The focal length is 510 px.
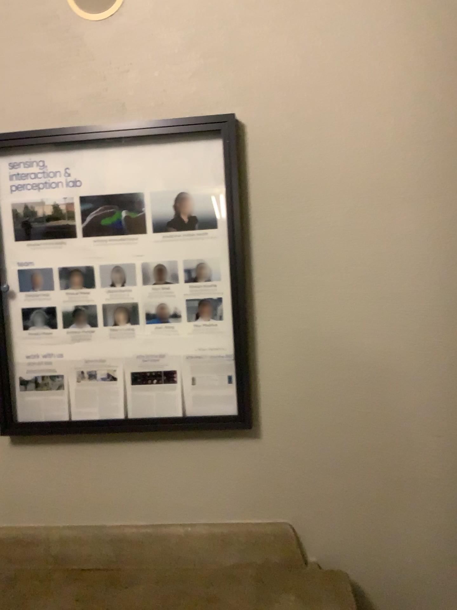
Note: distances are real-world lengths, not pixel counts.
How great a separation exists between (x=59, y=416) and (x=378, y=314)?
4.10 feet

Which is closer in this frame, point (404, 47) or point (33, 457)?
point (404, 47)

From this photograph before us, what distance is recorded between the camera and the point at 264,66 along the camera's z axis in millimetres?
1798

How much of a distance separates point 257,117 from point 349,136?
33 cm

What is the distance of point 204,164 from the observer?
1.85 metres

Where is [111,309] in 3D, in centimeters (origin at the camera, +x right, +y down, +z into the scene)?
(-43, 4, 191)

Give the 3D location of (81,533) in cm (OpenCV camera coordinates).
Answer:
(-56, 90, 197)

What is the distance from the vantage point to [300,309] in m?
1.85

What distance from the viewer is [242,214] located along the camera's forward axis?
5.91ft

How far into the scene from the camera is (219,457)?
192cm

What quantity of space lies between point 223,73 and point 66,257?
876mm

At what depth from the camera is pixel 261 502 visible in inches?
75.2

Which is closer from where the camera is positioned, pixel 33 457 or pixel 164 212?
pixel 164 212

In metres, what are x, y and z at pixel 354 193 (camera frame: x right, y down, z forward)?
(0.45, -0.37, 1.80)

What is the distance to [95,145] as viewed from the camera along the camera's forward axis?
1881 mm

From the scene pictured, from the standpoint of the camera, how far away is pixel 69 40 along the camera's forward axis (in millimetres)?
1864

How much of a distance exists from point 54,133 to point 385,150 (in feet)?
3.90

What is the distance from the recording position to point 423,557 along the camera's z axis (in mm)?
1854

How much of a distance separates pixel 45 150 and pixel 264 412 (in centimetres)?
126

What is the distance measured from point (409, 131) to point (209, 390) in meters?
1.16
